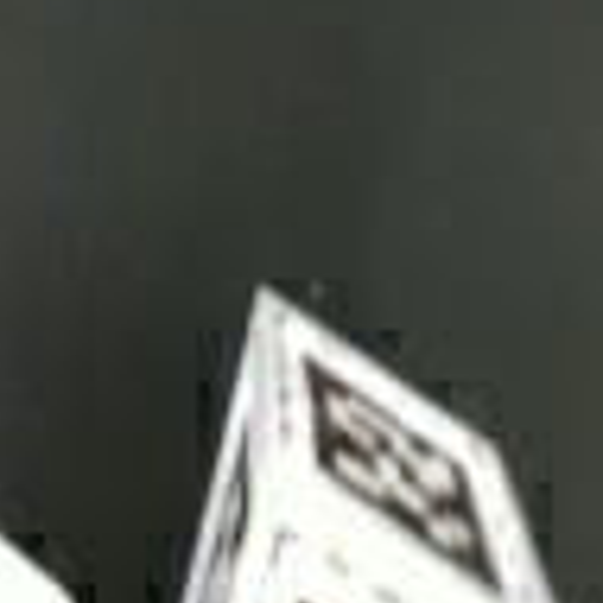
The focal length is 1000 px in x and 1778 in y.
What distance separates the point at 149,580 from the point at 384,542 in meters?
0.040

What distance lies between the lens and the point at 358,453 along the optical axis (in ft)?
0.322

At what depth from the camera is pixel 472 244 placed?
115 mm

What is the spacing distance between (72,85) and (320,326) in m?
0.031

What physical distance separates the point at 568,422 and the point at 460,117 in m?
0.026

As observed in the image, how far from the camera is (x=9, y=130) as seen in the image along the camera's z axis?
0.109 meters

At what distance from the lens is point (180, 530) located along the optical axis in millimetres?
119

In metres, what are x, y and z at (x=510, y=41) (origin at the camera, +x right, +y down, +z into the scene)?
(0.024, -0.017, 0.112)

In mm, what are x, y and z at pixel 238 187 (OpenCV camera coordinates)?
(-7, -7, 112)

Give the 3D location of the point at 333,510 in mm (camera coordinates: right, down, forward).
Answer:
(3, 10, 88)

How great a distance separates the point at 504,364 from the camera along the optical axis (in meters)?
0.118

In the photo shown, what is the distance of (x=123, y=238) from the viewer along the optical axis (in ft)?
0.368

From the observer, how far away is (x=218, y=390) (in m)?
0.116

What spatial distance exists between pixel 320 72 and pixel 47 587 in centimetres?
4.6

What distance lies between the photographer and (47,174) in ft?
0.363

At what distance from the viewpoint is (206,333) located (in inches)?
4.52
